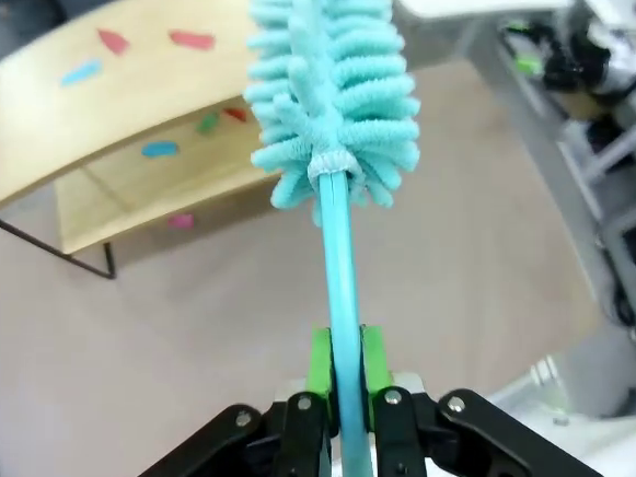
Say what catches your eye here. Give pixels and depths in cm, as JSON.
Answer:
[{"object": "teal fluffy duster", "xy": [333, 89], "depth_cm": 12.8}, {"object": "shelf", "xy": [32, 131], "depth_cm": 31.1}]

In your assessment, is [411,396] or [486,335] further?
[486,335]

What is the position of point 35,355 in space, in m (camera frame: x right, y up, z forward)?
(-0.508, -0.210, 0.566)

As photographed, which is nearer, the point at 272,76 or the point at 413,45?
the point at 272,76

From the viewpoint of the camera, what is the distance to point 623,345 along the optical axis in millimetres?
1568

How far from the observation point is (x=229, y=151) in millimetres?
507

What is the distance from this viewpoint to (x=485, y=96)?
745mm

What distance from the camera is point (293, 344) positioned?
0.598m

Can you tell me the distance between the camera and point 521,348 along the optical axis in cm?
60.5

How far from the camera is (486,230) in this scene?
66.3 centimetres

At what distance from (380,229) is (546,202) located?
34.8cm

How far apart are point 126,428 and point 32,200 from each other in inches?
18.55

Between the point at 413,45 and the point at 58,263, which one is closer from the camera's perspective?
the point at 58,263

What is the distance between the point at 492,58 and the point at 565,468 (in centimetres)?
242.3

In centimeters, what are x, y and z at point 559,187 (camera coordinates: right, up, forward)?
(126.2, 26.4, 179.8)

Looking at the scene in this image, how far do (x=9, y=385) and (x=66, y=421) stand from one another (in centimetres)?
14.8

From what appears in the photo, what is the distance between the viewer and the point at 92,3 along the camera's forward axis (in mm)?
490

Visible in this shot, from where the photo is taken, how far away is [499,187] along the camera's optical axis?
68.9 centimetres
